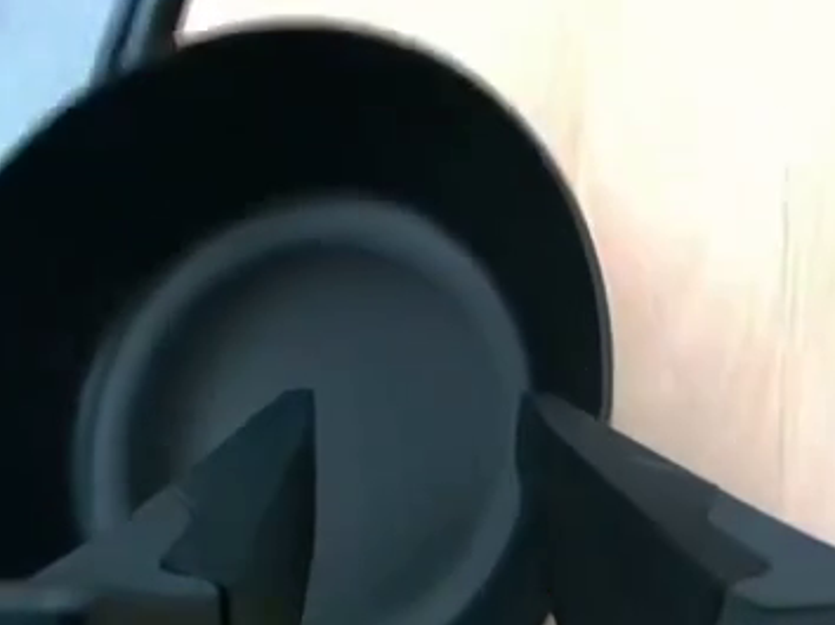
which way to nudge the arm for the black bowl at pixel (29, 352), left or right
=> left
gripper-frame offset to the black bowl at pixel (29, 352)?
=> 9.5 cm to the left, 2.6 cm down, 8.3 cm forward
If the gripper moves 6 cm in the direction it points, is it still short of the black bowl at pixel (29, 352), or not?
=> yep
